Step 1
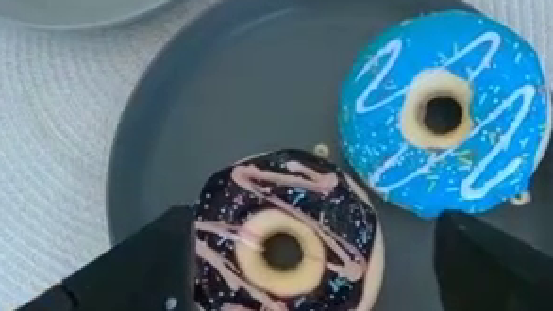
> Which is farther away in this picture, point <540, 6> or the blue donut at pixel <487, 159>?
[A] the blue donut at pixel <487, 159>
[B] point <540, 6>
B
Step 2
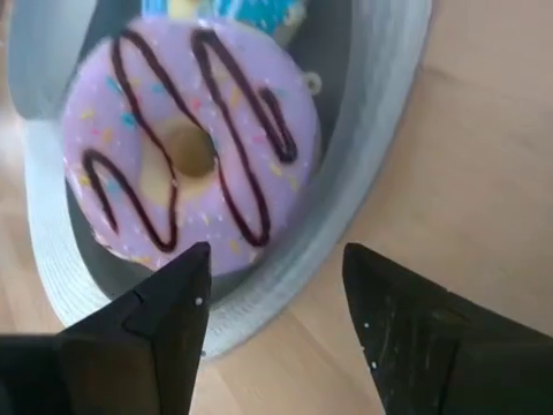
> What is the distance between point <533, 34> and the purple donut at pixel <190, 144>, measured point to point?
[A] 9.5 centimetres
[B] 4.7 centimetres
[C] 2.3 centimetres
A
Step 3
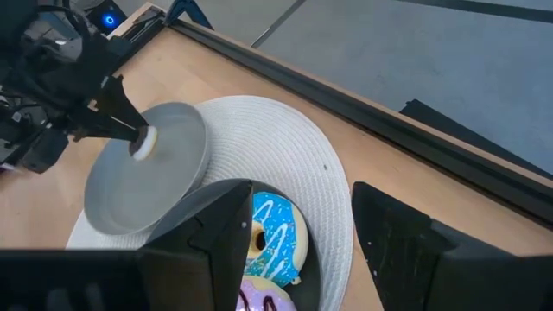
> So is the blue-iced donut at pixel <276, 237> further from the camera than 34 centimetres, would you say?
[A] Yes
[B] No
B
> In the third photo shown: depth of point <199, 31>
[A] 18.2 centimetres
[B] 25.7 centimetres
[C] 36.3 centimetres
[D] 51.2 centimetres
D
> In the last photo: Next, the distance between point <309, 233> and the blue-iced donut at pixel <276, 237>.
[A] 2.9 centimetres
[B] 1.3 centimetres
A
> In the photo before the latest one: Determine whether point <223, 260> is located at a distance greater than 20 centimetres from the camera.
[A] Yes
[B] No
B
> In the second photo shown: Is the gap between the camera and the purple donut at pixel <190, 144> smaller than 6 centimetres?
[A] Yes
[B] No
B
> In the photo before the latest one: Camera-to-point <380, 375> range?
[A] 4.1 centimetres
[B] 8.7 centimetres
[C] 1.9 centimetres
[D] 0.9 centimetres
B
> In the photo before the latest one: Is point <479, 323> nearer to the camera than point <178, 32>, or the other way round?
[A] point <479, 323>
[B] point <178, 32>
A
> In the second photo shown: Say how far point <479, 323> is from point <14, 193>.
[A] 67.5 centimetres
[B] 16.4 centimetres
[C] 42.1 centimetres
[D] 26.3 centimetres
C
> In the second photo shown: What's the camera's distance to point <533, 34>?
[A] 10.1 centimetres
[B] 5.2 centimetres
A
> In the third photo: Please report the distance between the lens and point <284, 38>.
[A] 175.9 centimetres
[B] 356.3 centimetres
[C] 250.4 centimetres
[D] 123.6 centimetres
A
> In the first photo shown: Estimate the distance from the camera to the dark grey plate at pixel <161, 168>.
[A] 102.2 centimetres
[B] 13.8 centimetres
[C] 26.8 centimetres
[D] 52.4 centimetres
C
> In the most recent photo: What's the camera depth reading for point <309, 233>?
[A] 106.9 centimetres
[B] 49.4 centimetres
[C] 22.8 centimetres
C
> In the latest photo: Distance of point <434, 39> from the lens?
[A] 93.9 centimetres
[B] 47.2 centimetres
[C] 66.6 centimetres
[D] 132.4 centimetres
D
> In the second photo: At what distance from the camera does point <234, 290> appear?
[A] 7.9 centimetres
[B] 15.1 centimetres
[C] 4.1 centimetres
B
